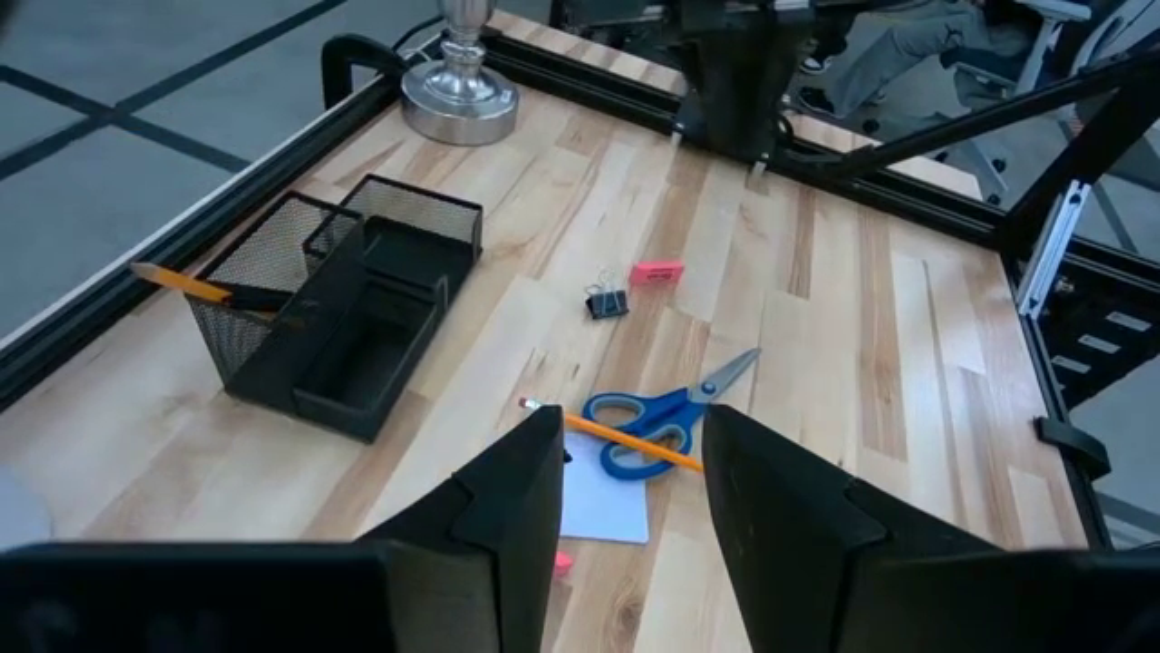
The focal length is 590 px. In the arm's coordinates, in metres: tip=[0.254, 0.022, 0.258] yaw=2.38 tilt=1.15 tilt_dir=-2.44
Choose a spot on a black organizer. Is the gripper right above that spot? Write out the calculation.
Black organizer: pixel (316, 360)
Spot straight below the gripper: below the picture
Offset right in the picture ≈ -0.139 m
Offset up in the picture ≈ 0.201 m
Picture right, in the arm's axes = (cos(yaw), sin(yaw)) = (cos(2.38), sin(2.38)) = (-0.724, 0.690)
Picture up, in the arm's axes = (-sin(yaw), cos(yaw)) = (-0.690, -0.724)
Move = offset right × picture right + offset up × picture up = -0.139 × (-0.724, 0.690) + 0.201 × (-0.690, -0.724) = (-0.038, -0.241) m
New position = tip + move = (0.254, 0.022) + (-0.038, -0.241) = (0.216, -0.219) m
Length of the move = √((-0.038)² + (-0.241)²) = 0.244 m
Lined up (within 0.02 m)? 0.244 ≥ 0.02, so no
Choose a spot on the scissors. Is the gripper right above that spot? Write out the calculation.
Scissors: pixel (666, 414)
Spot straight below the gripper: below the picture
Offset right in the picture ≈ 0.108 m
Offset up in the picture ≈ 0.204 m
Picture right, in the arm's axes = (cos(yaw), sin(yaw)) = (cos(2.38), sin(2.38)) = (-0.724, 0.690)
Picture up, in the arm's axes = (-sin(yaw), cos(yaw)) = (-0.690, -0.724)
Move = offset right × picture right + offset up × picture up = 0.108 × (-0.724, 0.690) + 0.204 × (-0.690, -0.724) = (-0.219, -0.073) m
New position = tip + move = (0.254, 0.022) + (-0.219, -0.073) = (0.035, -0.051) m
Length of the move = √((-0.219)² + (-0.073)²) = 0.231 m
Lined up (within 0.02 m)? 0.231 ≥ 0.02, so no
